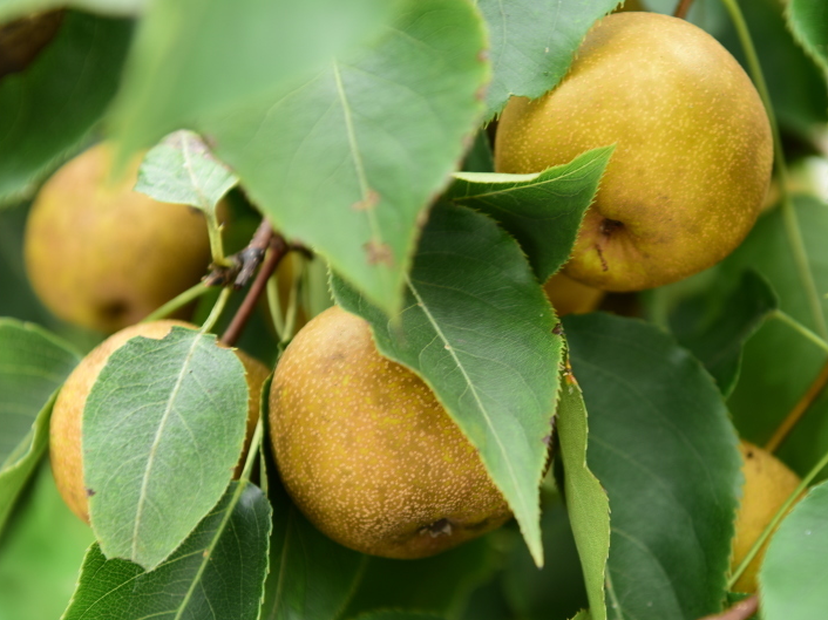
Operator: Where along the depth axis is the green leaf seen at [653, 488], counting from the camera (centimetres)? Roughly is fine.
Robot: Approximately 34 cm
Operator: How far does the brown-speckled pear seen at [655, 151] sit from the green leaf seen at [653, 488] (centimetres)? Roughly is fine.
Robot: Approximately 9 cm
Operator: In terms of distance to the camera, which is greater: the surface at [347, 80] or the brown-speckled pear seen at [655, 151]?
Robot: The brown-speckled pear seen at [655, 151]
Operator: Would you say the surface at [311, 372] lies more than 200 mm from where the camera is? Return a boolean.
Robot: True
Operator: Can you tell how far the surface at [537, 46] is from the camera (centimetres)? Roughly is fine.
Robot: Approximately 30 cm
